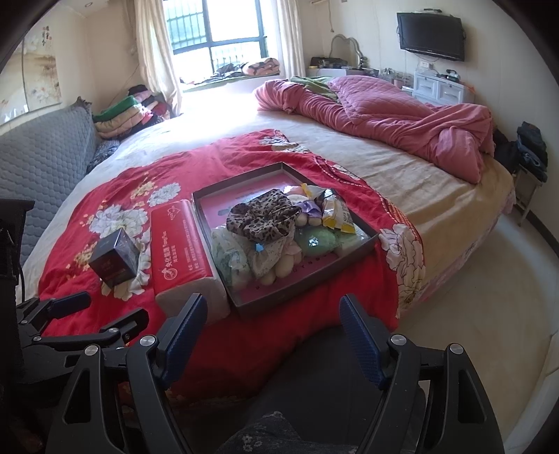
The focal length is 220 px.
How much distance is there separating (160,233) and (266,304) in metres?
0.170

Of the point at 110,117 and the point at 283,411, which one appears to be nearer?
the point at 283,411

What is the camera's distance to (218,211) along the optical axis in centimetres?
42.3

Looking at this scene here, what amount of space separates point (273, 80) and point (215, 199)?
1.024 metres

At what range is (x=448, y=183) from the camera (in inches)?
17.14

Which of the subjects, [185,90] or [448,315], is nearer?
[448,315]

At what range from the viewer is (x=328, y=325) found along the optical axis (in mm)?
259

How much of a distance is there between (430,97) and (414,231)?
1.926 meters

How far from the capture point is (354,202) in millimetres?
400

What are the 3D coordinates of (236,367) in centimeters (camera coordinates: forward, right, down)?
(23.1, -4.9, 16.0)

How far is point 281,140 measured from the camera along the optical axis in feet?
2.299

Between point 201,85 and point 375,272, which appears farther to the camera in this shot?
point 201,85

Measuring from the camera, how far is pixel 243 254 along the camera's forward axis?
0.261 m

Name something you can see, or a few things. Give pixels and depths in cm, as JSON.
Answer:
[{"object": "shallow tray", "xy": [314, 276], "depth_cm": 26.5}]

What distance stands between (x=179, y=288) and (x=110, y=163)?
120.6 cm

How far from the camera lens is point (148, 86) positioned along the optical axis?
5.893 feet

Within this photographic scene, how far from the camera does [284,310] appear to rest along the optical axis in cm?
26.3

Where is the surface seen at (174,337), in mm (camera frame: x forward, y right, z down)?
(75, -42, 41)
